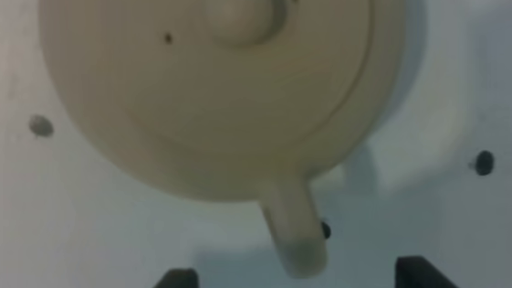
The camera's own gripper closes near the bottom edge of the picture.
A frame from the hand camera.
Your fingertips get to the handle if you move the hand 0.3 centimetres right, 0.5 centimetres up and 1.3 centimetres forward.
